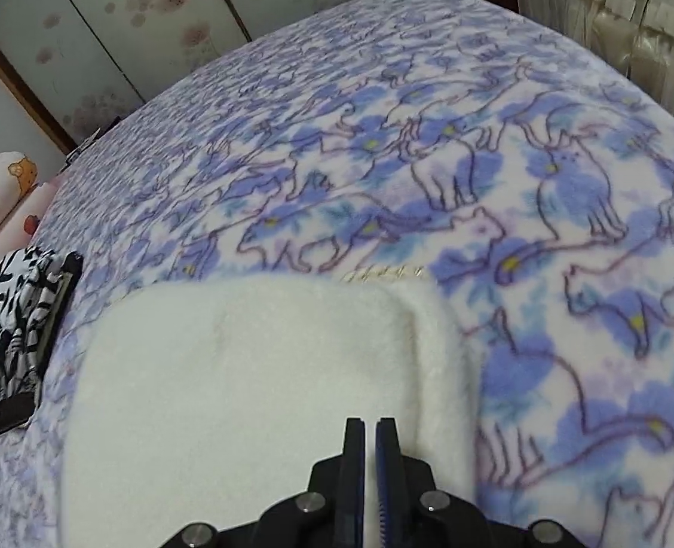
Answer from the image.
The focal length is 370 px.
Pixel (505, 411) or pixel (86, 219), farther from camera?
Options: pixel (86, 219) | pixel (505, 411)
pixel (86, 219)
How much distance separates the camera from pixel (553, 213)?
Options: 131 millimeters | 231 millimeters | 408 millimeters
231 millimeters
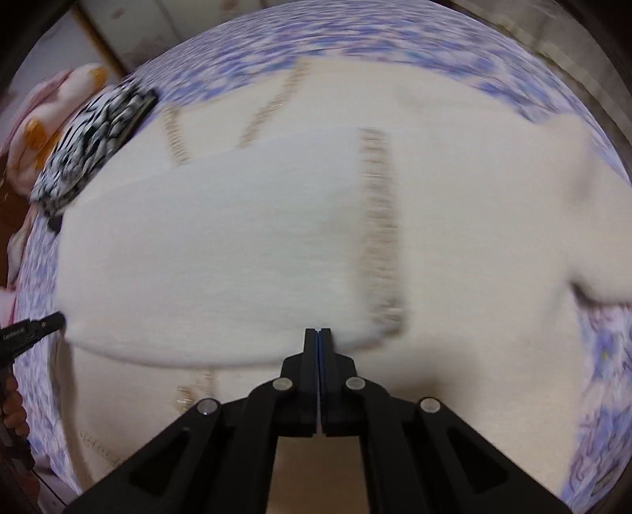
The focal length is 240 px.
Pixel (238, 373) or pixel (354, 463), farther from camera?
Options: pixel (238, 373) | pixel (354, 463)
pixel (238, 373)
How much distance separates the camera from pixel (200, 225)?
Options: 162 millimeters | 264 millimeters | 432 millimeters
162 millimeters
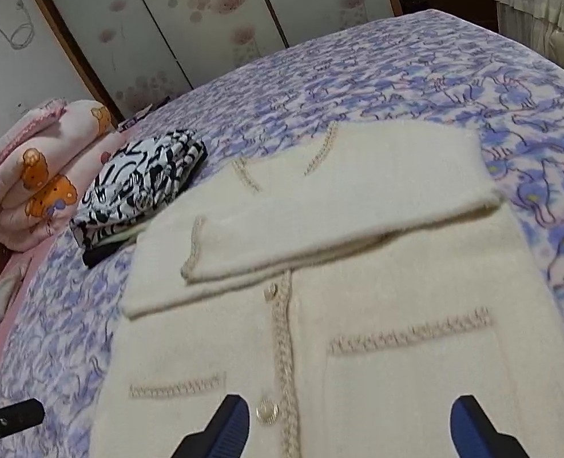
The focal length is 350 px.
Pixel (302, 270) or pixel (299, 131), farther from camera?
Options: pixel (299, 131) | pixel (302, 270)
pixel (299, 131)
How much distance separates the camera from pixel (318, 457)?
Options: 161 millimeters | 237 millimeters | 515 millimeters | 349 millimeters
237 millimeters
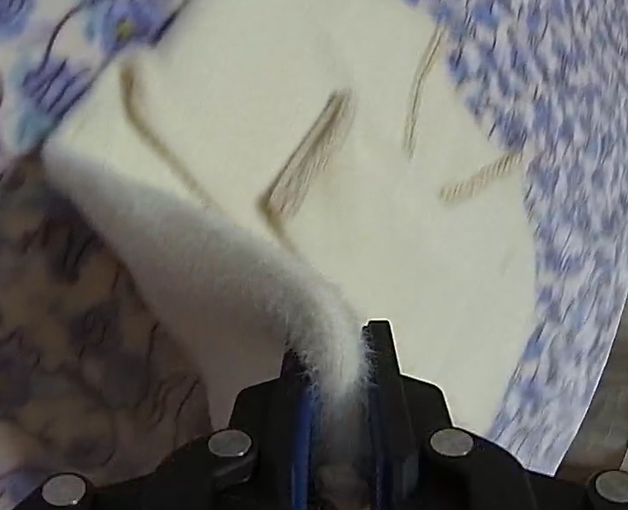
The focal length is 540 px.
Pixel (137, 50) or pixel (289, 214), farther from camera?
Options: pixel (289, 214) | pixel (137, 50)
pixel (289, 214)
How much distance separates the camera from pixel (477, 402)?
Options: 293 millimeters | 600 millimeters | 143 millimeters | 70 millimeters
600 millimeters
